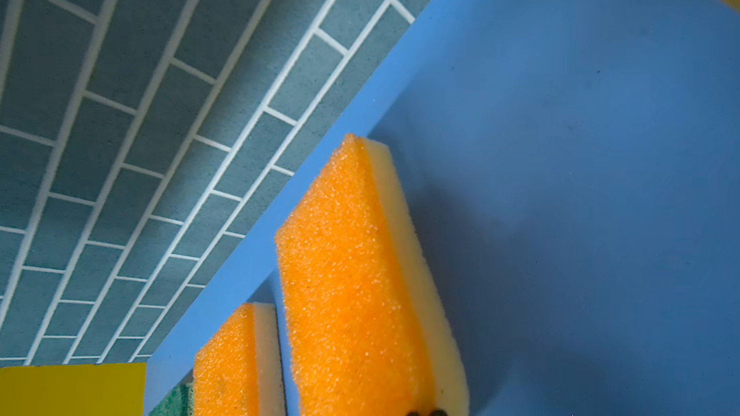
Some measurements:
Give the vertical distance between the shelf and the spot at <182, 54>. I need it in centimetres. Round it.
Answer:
It's 6 cm up.
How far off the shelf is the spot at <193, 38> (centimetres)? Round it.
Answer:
It's 6 cm up.
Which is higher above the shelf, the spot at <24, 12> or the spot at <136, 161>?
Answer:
The spot at <24, 12> is higher.
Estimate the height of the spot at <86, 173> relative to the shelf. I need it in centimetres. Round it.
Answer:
It's 9 cm up.
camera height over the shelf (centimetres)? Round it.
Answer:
The camera is at 11 cm.
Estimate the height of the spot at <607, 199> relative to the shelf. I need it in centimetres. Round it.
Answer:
Its height is 0 cm.
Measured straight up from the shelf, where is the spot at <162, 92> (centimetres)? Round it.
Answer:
It's 6 cm up.
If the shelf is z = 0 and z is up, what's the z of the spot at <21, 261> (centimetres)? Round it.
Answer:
It's 11 cm up.
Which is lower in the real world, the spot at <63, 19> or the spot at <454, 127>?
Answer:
It's the spot at <454, 127>.
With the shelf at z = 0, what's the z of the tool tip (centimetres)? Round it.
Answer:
I'd estimate 3 cm.
